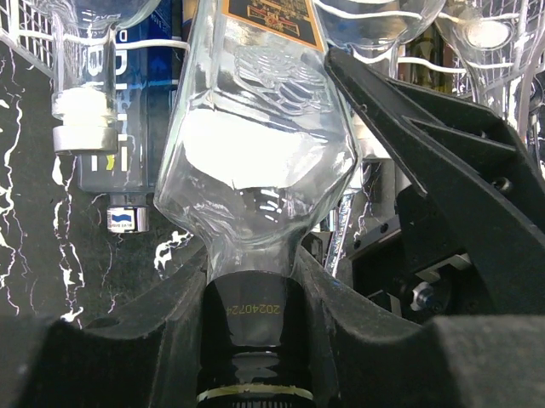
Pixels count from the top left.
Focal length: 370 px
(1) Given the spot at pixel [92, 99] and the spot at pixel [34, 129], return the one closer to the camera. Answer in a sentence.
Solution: The spot at pixel [92, 99] is nearer.
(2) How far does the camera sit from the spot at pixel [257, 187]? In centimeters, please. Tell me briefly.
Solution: Around 11.9 cm.
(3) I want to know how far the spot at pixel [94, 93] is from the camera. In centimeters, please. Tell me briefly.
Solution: Approximately 19.3 cm.
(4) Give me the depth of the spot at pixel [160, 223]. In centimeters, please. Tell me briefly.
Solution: Roughly 36.0 cm.
